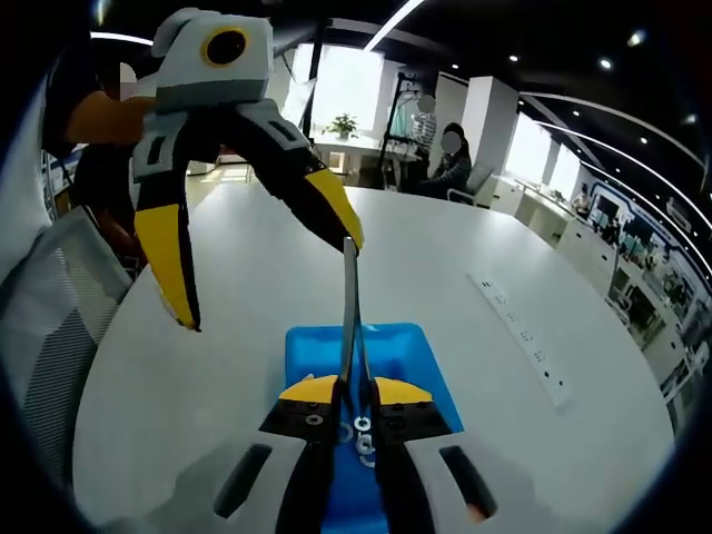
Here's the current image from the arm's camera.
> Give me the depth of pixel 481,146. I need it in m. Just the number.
3.172
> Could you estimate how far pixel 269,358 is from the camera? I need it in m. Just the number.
0.213
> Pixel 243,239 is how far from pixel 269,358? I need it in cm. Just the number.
24.7
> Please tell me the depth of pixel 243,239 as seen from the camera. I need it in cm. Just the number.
37.8
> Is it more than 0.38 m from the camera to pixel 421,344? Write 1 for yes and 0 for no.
0
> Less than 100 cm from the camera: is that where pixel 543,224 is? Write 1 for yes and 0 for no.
0
